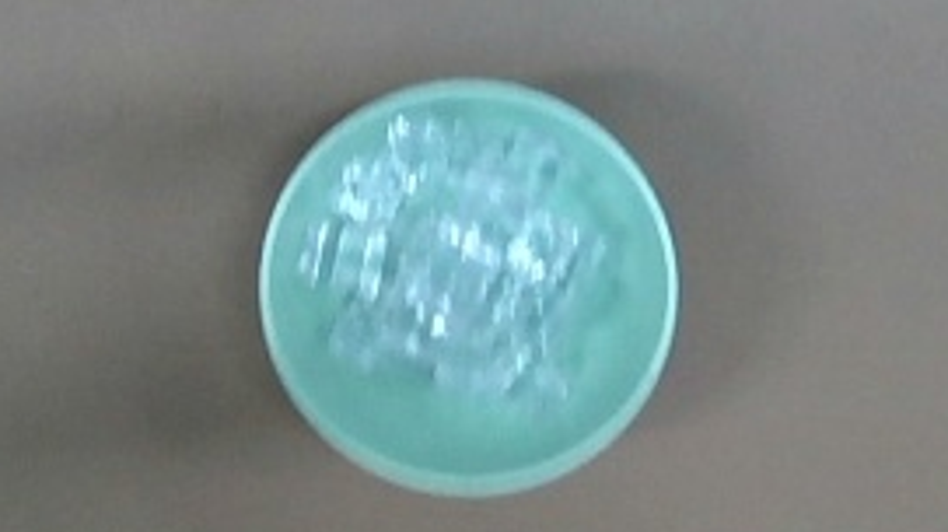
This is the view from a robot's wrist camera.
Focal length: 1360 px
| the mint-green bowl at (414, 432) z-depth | 461 mm |
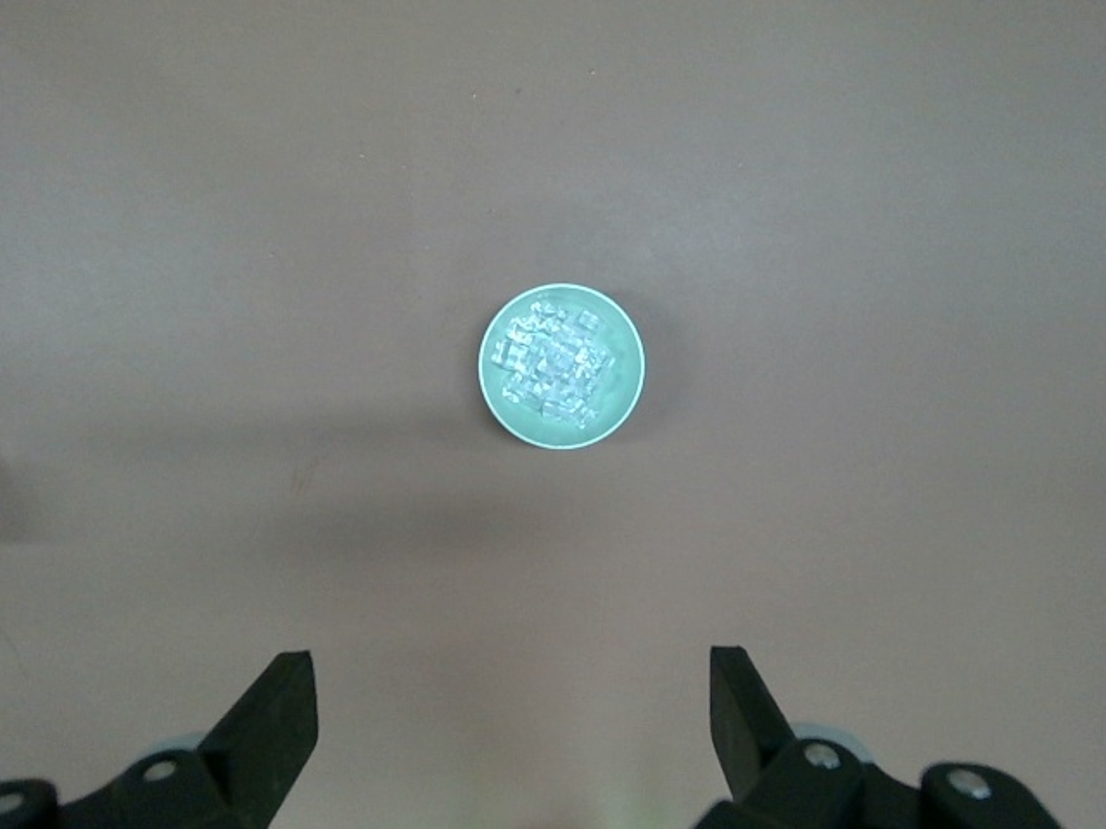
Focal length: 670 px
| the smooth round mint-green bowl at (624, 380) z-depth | 564 mm |
